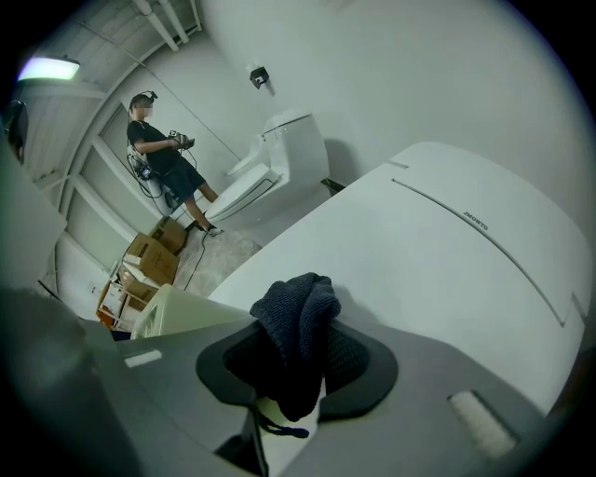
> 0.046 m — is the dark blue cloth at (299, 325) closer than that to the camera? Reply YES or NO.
NO
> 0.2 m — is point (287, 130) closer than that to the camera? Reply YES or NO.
NO
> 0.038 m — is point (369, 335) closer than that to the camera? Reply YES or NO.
NO
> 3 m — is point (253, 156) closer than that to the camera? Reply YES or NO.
YES
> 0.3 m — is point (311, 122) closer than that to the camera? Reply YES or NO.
NO
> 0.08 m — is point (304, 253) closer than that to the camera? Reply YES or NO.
NO
